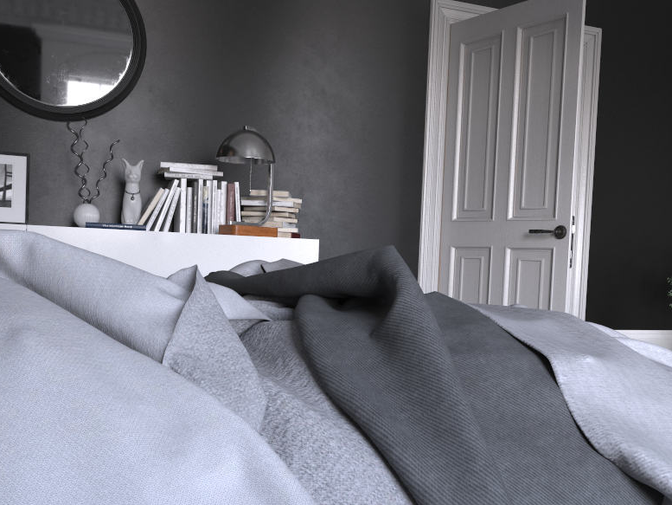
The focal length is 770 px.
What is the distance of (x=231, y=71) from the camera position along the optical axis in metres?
4.71

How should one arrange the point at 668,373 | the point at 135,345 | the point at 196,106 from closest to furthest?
1. the point at 135,345
2. the point at 668,373
3. the point at 196,106

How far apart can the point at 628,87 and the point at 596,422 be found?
537cm

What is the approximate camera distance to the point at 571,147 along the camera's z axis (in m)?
4.36

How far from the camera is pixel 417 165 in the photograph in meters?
5.15

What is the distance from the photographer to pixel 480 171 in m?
4.96

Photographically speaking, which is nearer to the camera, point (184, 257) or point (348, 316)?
point (348, 316)

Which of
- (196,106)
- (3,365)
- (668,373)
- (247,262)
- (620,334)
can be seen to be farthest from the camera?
(196,106)

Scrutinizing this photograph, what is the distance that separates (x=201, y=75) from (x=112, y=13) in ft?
1.91

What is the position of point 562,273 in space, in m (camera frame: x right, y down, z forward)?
(1.30, 0.12, 4.37)

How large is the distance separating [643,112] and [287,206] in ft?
10.0

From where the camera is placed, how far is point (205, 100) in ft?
15.3

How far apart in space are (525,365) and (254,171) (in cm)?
389

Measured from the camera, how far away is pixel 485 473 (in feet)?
2.60

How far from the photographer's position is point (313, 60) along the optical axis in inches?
193

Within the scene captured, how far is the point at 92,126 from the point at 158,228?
0.74m

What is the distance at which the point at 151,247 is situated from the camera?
3914 millimetres

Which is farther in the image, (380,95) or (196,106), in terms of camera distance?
(380,95)

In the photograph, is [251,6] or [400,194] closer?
[251,6]

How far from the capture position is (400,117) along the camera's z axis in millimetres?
5105

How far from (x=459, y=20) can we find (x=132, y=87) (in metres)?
2.22

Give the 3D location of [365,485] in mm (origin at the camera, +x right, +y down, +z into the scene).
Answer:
(32, 250, 812)

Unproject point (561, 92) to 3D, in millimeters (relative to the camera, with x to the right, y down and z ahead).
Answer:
(1307, -924, 4460)
